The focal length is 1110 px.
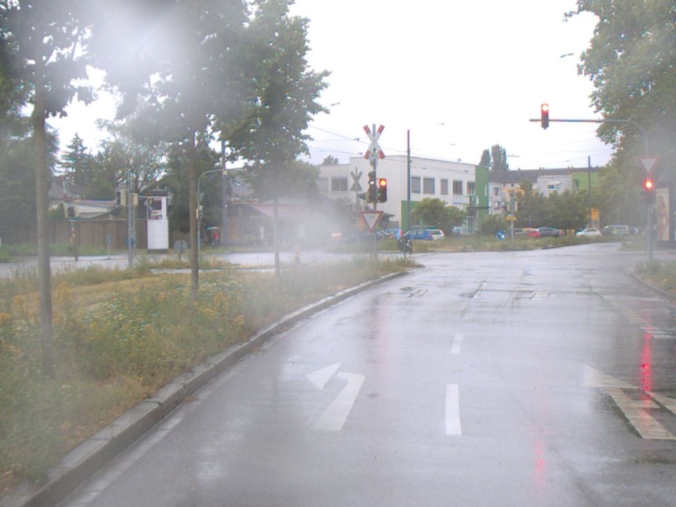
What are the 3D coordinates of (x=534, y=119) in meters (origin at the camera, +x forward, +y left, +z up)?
(41.33, -7.27, 4.73)

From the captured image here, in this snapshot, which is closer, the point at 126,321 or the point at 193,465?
the point at 193,465

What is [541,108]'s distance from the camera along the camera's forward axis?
4120 centimetres

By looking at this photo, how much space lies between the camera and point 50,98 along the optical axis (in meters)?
10.3

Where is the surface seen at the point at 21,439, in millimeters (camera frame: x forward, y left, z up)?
(6340, 1805, -1011)

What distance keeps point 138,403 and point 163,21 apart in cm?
904

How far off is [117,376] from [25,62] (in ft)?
9.36

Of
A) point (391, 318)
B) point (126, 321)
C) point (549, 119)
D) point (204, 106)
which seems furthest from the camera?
point (549, 119)

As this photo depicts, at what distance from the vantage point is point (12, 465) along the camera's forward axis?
253 inches

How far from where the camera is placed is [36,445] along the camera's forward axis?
6694 millimetres

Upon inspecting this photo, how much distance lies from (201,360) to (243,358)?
1.49 m

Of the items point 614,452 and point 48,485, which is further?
point 614,452

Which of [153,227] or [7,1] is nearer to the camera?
[7,1]

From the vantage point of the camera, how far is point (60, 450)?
6.48m

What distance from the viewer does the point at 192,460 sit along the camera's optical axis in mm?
7426

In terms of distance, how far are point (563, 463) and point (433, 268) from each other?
112ft

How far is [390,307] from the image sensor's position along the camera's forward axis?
37096 millimetres

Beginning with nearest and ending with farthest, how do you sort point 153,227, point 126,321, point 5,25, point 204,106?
point 5,25 < point 126,321 < point 204,106 < point 153,227

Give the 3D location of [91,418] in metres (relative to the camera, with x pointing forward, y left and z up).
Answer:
(8.11, 1.80, -1.15)

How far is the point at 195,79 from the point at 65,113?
19.8ft

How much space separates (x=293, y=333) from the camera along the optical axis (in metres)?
16.4

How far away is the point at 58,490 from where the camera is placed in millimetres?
6323

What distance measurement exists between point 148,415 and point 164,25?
372 inches
